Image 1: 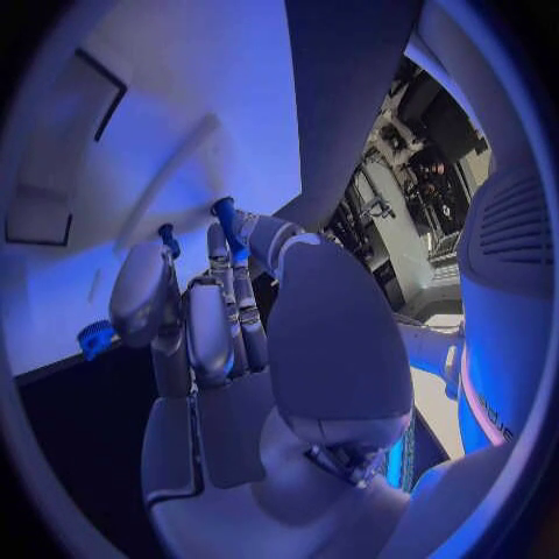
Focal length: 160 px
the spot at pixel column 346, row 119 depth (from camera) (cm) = 12
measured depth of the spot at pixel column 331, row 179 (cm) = 23
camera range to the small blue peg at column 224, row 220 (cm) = 12
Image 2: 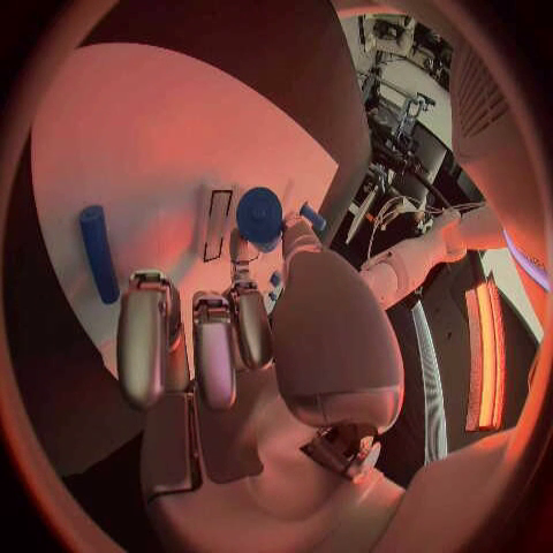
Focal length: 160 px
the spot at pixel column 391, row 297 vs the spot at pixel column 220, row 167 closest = spot at pixel column 220, row 167
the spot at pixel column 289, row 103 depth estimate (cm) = 11
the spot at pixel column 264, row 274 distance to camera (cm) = 27
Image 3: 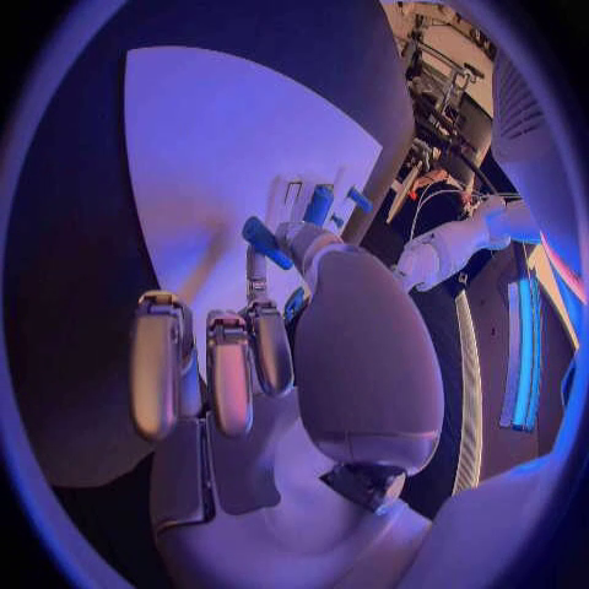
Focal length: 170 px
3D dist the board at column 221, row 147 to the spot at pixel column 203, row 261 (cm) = 7
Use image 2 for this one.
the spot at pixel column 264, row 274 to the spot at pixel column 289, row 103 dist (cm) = 21
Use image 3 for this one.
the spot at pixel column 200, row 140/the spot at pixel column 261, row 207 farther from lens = spot at pixel column 261, row 207
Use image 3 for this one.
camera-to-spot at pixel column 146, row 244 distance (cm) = 8
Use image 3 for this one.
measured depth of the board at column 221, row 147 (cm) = 8
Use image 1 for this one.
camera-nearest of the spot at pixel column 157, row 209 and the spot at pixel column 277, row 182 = spot at pixel column 157, row 209
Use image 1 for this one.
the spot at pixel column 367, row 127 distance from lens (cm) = 14
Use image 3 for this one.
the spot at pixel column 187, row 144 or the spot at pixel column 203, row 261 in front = spot at pixel column 187, row 144
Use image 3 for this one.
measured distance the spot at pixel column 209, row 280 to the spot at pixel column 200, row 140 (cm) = 10
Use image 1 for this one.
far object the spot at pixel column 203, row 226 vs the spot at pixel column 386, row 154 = spot at pixel column 386, row 154
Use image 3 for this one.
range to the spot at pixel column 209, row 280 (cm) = 14
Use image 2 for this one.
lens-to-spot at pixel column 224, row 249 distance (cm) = 14
